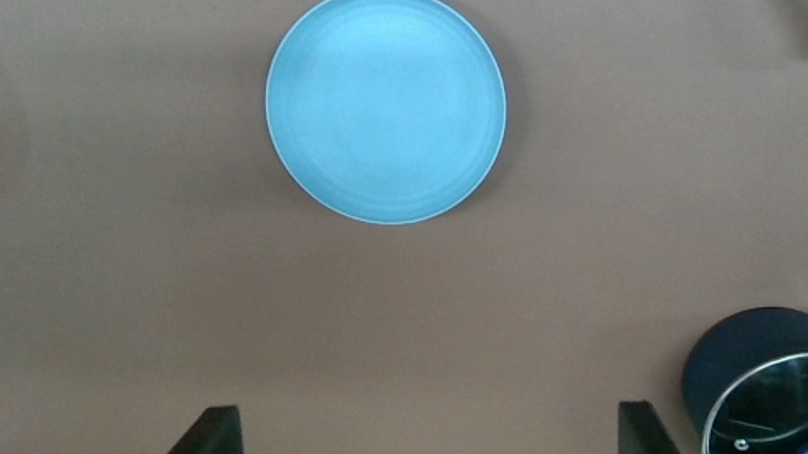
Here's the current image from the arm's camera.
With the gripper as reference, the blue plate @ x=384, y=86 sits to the left.
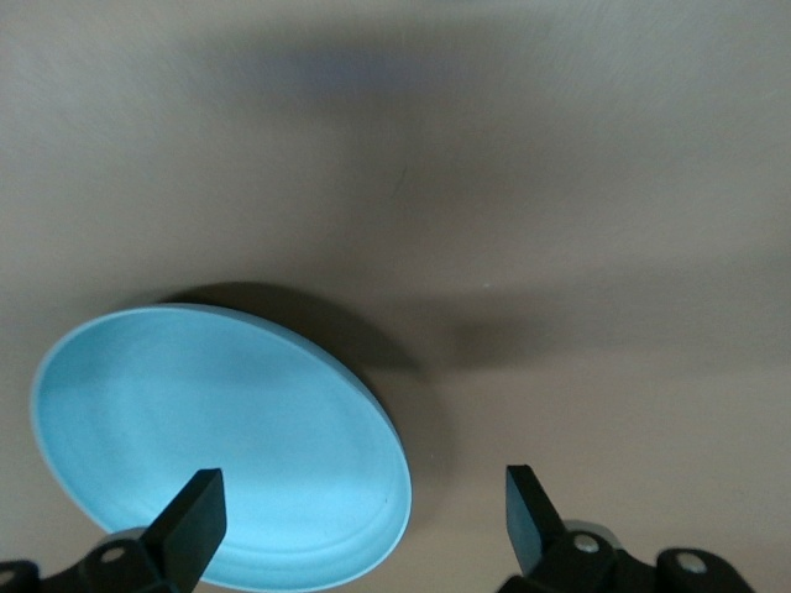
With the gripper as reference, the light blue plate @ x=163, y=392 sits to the left.
